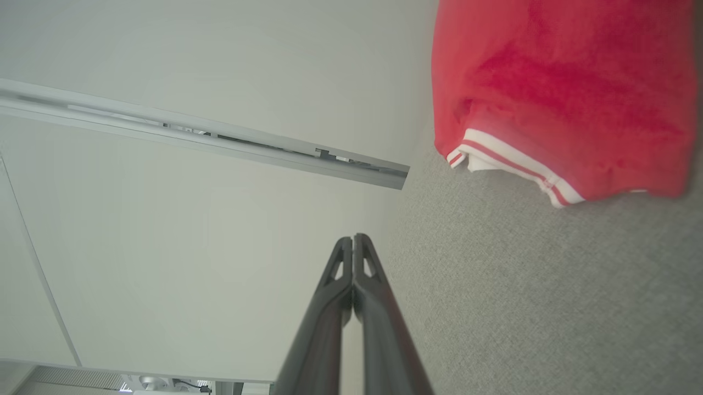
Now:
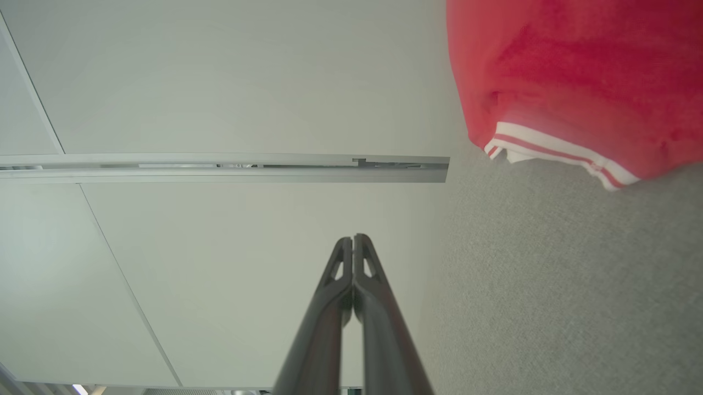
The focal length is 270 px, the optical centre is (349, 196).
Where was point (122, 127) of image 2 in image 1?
[59, 61]
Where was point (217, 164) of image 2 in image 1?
[164, 124]
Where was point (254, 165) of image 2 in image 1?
[206, 133]
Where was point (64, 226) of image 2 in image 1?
out of view
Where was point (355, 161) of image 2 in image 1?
[317, 151]
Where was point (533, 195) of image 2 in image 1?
[484, 205]
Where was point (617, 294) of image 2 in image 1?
[547, 303]
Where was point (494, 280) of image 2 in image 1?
[435, 282]
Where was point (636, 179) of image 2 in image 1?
[581, 199]
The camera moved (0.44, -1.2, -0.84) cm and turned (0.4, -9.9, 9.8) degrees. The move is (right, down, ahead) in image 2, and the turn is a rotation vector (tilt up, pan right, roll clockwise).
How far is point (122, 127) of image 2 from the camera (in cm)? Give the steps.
Match in image 1: (59, 61)
Lens distortion: too large to triangulate
Estimated depth: about 62.1 cm
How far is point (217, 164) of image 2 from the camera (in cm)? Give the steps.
Match in image 1: (164, 124)
Lens distortion: small
Without the rotation = (164, 124) rotated by (-0.4, 9.9, -9.8) degrees = (218, 158)
Parallax in y = 158 - 164 = -6 px, too small to triangulate
Estimated depth: about 66.1 cm
